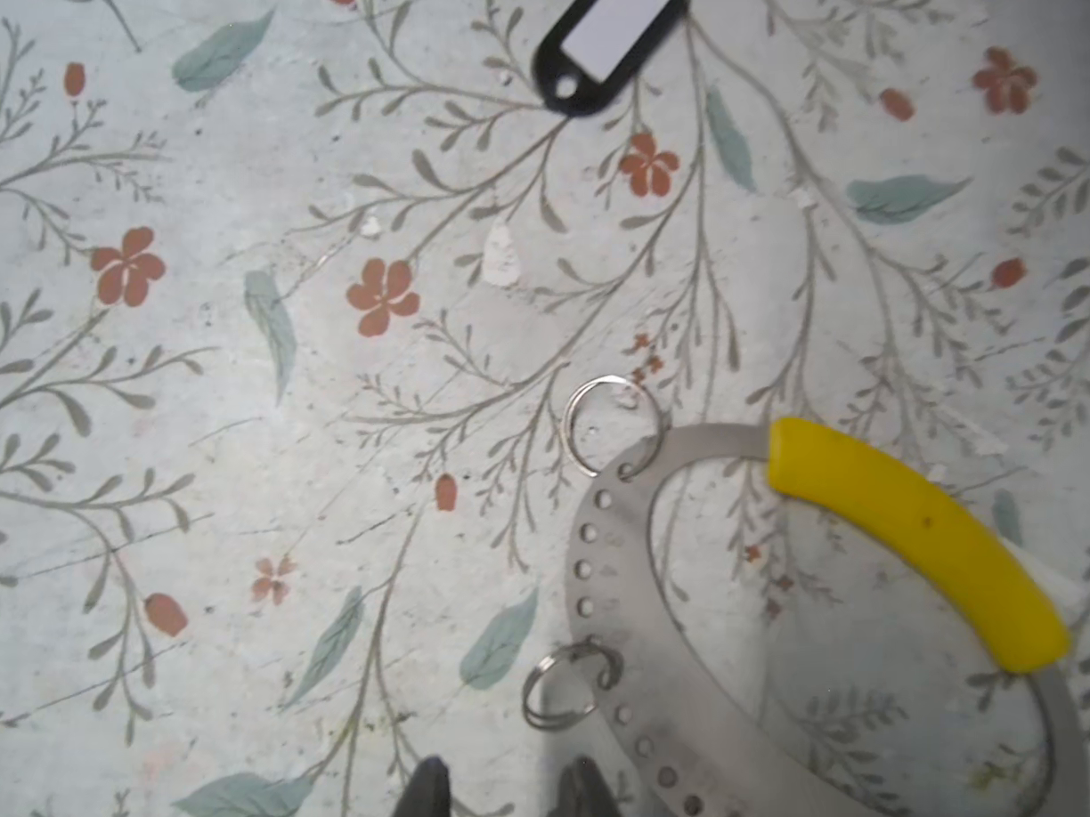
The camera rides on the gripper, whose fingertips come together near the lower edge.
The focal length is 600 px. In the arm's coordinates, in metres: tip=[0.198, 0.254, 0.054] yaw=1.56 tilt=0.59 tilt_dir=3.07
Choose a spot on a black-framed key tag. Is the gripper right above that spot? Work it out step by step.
Black-framed key tag: at (621, 17)
Going straight down, the gripper lands at: (495, 706)
Gap right in the picture ≈ 0.032 m
Gap up in the picture ≈ 0.160 m
Picture right, in the arm's axes = (cos(yaw), sin(yaw)) = (cos(1.56), sin(1.56)) = (0.011, 1.000)
Picture up, in the arm's axes = (-sin(yaw), cos(yaw)) = (-1.000, 0.011)
Move = gap right × picture right + gap up × picture up = 0.032 × (0.011, 1.000) + 0.160 × (-1.000, 0.011) = (-0.160, 0.034) m
Target = tip + move = (0.198, 0.254) + (-0.160, 0.034) = (0.038, 0.288) m
Length of the move = √((-0.160)² + 0.034²) = 0.164 m
Lined up (within 0.02 m)? 0.164 ≥ 0.02, so no
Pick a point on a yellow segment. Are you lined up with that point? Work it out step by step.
Yellow segment: at (828, 470)
Going straight down, the gripper lands at: (495, 706)
Gap right in the picture ≈ 0.079 m
Gap up in the picture ≈ 0.052 m
Picture right, in the arm's axes = (cos(yaw), sin(yaw)) = (cos(1.56), sin(1.56)) = (0.011, 1.000)
Picture up, in the arm's axes = (-sin(yaw), cos(yaw)) = (-1.000, 0.011)
Move = gap right × picture right + gap up × picture up = 0.079 × (0.011, 1.000) + 0.052 × (-1.000, 0.011) = (-0.051, 0.080) m
Target = tip + move = (0.198, 0.254) + (-0.051, 0.080) = (0.147, 0.334) m
Length of the move = √((-0.051)² + 0.080²) = 0.095 m
Lined up (within 0.02 m)? 0.095 ≥ 0.02, so no
